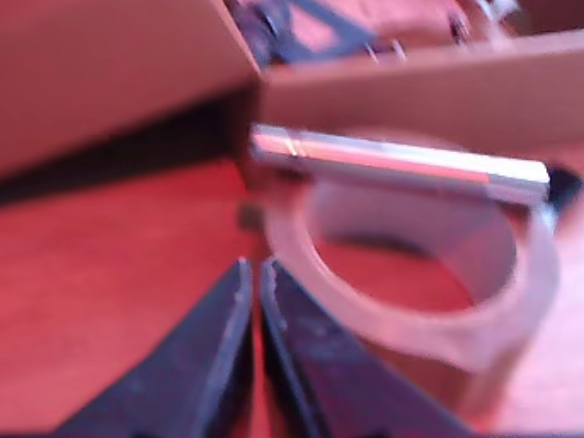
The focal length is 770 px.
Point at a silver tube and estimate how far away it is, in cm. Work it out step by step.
Position in the image: (303, 150)
Opposite edges: (251, 146), (549, 186)
Apparent size = sqrt((549 - 251)^2 + (186 - 146)^2) = 301 px
Actual size ≈ 10.9 cm
Depth = focal length * actual size / apparent size = 770 * 10.9 / 301 = 27.9 cm
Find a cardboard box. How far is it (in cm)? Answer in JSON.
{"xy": [561, 82], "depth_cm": 36.1}
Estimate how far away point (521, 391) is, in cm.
28.7
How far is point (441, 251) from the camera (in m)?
0.326
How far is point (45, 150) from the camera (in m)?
0.305
